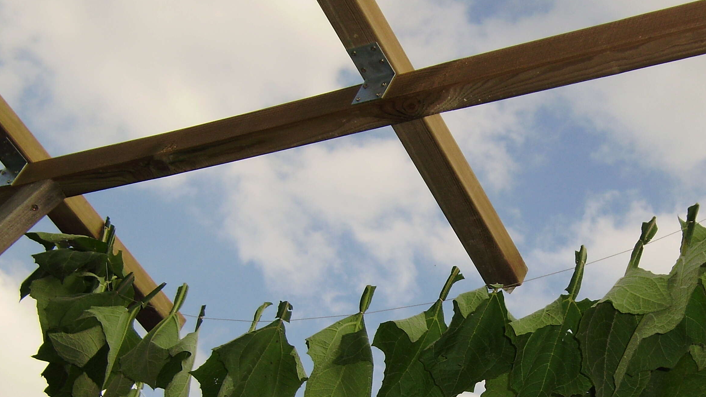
Question: Guess how far the galvanized metal plate near (371, 72) is from the lens.
(A) 1.6 m
(B) 0.9 m
(C) 0.5 m
(D) 0.2 m
Answer: A

